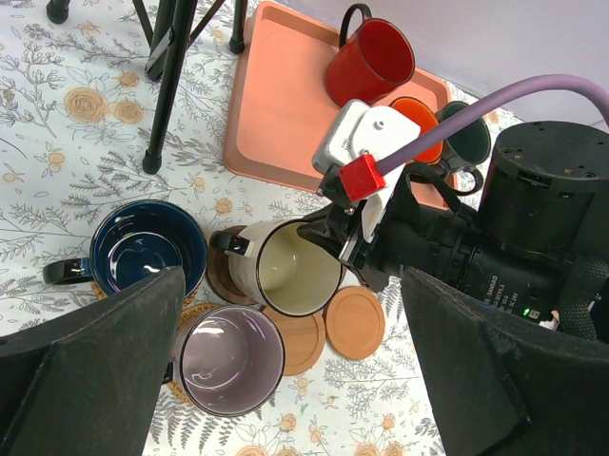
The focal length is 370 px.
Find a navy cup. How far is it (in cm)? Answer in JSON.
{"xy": [150, 235], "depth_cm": 36.4}
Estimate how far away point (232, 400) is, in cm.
32.4
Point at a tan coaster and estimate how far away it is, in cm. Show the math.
Pixel: (354, 313)
Opposite edges: (355, 287), (355, 359)
Size in pixels = 359 - 287 = 72 px
True size ≈ 8.8 cm
Depth = focal length × true size / size in pixels = 370 × 8.8 / 72 = 45.2 cm
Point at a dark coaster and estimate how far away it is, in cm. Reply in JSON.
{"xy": [221, 282], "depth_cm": 40.1}
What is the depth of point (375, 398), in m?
0.463
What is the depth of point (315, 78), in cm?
50.7
